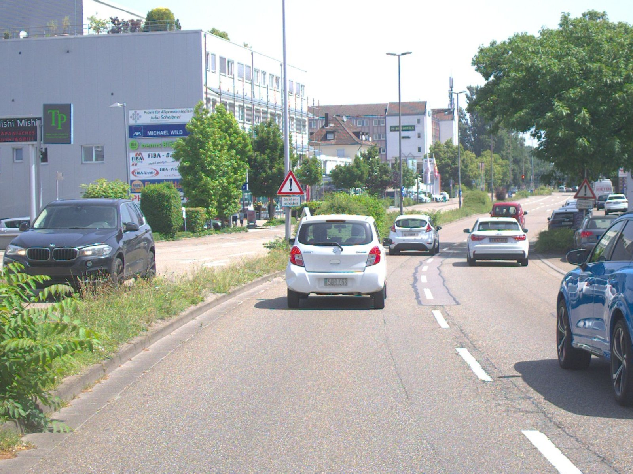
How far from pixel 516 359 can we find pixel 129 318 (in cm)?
464

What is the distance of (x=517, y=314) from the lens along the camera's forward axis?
2060 cm

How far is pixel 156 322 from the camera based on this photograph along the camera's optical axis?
55.1ft

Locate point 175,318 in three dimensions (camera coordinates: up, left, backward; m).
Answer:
(-1.06, 1.86, -17.78)

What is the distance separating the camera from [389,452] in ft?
28.5

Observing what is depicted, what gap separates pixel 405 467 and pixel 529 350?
23.8ft

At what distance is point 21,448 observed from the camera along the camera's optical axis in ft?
28.2

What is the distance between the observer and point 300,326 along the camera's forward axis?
1838cm

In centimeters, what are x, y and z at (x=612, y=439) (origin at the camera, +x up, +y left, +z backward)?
(-137, -201, -920)

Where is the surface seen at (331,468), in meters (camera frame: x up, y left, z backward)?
(-1.39, -0.09, -8.16)

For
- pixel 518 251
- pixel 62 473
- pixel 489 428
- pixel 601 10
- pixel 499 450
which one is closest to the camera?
pixel 62 473

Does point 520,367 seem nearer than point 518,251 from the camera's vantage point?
Yes

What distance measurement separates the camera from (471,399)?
36.9 feet

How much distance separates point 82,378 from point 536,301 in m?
13.0

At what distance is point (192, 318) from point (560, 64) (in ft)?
98.0

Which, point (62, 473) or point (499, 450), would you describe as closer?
point (62, 473)

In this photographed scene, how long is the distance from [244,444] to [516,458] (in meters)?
1.79

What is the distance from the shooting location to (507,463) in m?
8.37

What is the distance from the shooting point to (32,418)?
9215 millimetres

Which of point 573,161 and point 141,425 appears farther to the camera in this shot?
point 573,161

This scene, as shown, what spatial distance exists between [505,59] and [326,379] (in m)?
44.5

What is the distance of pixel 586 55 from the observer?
45.7m

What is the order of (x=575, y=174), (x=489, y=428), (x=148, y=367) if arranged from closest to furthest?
(x=489, y=428) → (x=148, y=367) → (x=575, y=174)
